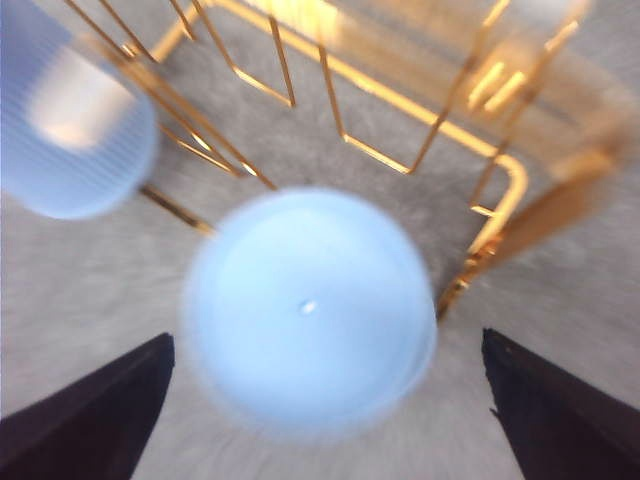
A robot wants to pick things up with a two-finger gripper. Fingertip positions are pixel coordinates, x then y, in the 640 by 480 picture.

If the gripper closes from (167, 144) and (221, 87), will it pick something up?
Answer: Yes

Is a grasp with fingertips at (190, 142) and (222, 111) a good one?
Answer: Yes

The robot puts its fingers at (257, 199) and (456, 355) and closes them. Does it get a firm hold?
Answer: Yes

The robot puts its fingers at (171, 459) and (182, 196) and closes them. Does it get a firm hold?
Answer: No

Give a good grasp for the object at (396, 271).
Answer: [[294, 451], [349, 178]]

